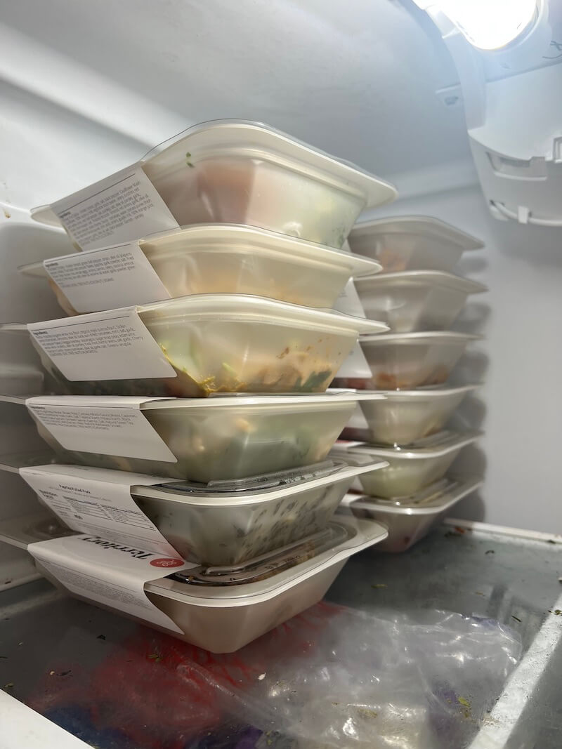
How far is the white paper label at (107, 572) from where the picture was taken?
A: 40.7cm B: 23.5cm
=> A: 40.7cm
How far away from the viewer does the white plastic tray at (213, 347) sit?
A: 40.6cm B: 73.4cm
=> A: 40.6cm
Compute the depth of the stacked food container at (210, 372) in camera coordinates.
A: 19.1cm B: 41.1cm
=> B: 41.1cm
